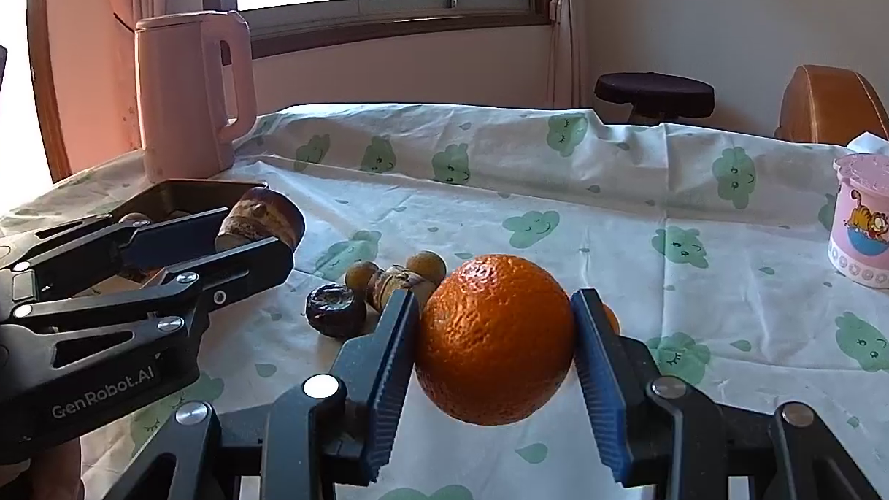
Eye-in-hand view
Suppose something hits the pink cup @ <872, 193> on the side next to the small orange fruit @ <495, 339>. Does the pink cup @ <872, 193> move left or right in the image?

right

Suppose the pink cup @ <872, 193> gets packed so it sits right over the small orange fruit @ <495, 339>. In the photo, does the pink cup @ <872, 193> move right or left?

left

